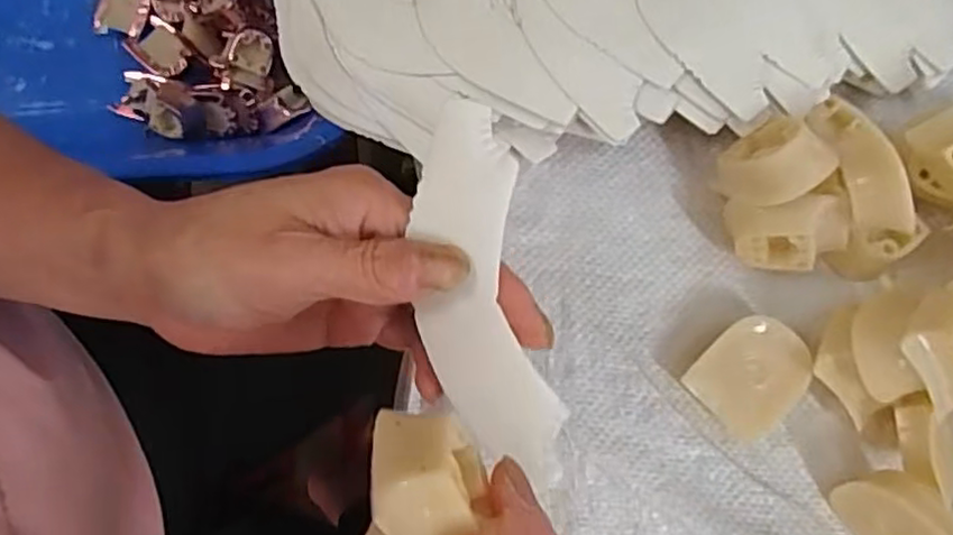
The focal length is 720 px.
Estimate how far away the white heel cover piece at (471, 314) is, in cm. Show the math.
Opposite edges: (454, 99), (529, 478)
Actual size ≈ 11.8 cm
Size in pixels = √((529 − 454)² + (478 − 99)²) = 386 px
Distance from the camera = focal length × actual size / size in pixels = 720 × 11.8 / 386 = 22.0 cm
